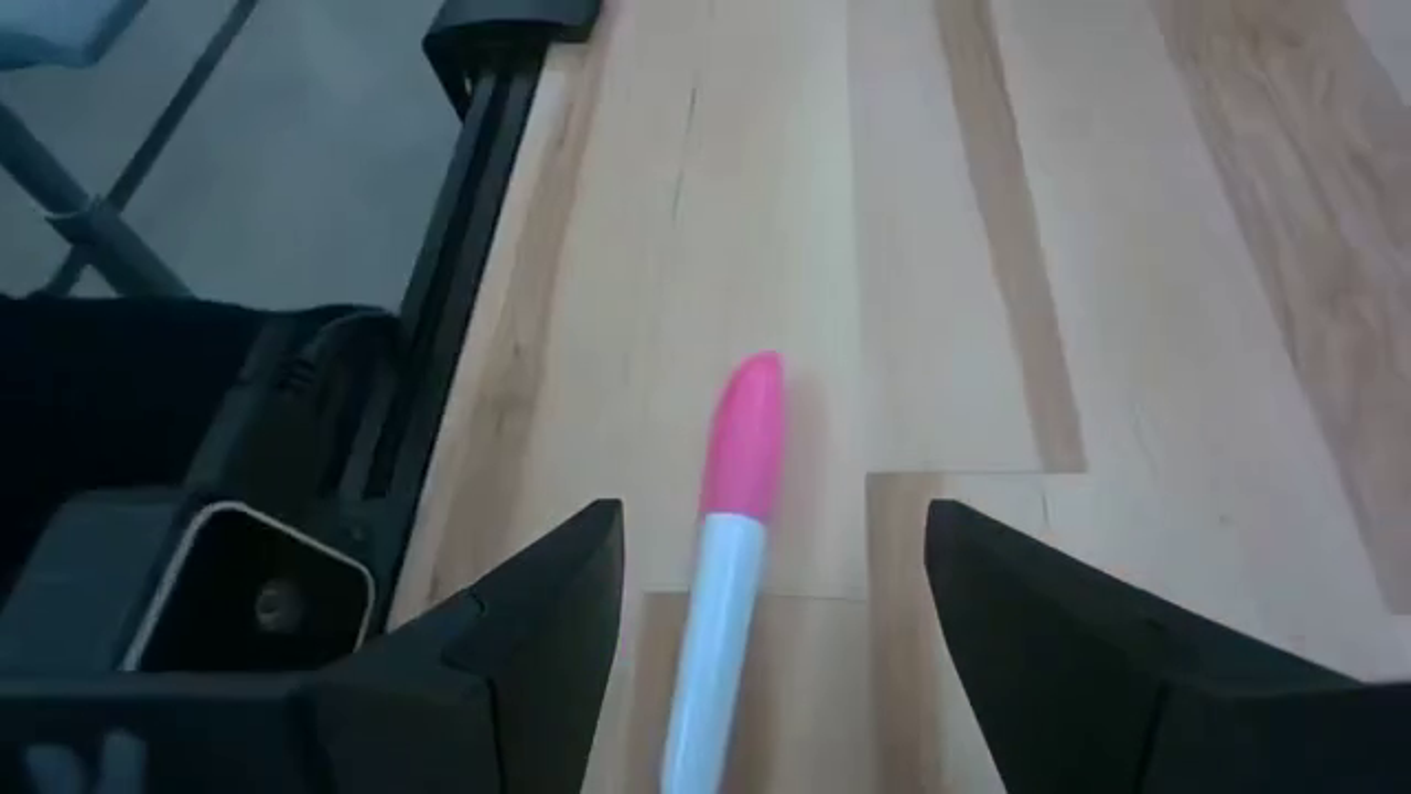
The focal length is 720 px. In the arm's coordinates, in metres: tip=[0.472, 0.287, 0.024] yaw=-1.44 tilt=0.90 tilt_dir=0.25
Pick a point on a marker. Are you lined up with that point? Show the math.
Marker: pixel (739, 477)
Where the gripper would land, going straight down: (786, 578)
Gap right in the image ≈ -0.007 m
Gap up in the image ≈ 0.017 m
Image right, in the arm's axes = (cos(yaw), sin(yaw)) = (cos(-1.44), sin(-1.44)) = (0.130, -0.991)
Image up, in the arm's axes = (-sin(yaw), cos(yaw)) = (0.991, 0.130)
Move = gap right × image right + gap up × image up = -0.007 × (0.130, -0.991) + 0.017 × (0.991, 0.130) = (0.016, 0.009) m
Target = tip + move = (0.472, 0.287) + (0.016, 0.009) = (0.488, 0.296) m
Length of the move = √(0.016² + 0.009²) = 0.018 m
Lined up (within 0.02 m)? 0.018 < 0.02, so yes
